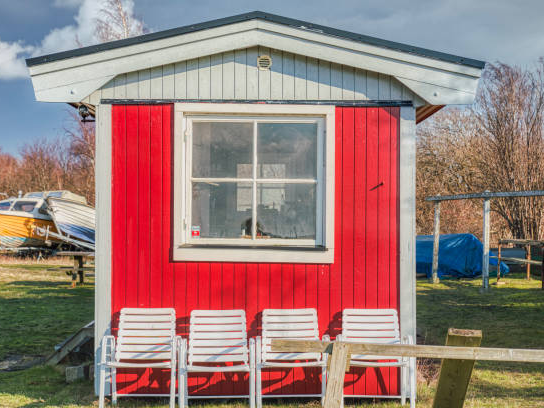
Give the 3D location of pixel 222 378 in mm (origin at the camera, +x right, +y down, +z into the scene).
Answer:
(-443, 1561, 4490)

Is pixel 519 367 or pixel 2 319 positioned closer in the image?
pixel 519 367

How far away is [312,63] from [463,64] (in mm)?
1324

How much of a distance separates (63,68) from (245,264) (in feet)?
7.89

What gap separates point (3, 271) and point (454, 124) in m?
16.8

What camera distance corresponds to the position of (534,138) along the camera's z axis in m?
16.4

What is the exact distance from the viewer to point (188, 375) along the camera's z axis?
14.7 feet

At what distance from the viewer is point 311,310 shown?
4526 mm

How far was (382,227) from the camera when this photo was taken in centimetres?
463

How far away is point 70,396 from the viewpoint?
4.52 m

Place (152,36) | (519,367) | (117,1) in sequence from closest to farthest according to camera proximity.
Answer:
(152,36), (519,367), (117,1)

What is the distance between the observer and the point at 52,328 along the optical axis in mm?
7591

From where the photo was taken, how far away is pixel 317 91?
15.2 ft

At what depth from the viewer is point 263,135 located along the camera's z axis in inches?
186

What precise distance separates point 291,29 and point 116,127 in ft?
5.99

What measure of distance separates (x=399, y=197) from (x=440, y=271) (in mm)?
10392

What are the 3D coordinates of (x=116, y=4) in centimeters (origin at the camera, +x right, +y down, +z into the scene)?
(-572, -733, 1834)

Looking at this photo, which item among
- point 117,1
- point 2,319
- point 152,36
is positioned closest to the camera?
point 152,36

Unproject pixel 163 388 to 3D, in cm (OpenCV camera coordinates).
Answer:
(-97, 165, 447)

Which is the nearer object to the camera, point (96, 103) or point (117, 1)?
point (96, 103)

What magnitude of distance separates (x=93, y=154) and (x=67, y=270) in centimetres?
803

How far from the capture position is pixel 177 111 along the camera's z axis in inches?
180

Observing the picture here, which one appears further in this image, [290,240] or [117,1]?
[117,1]
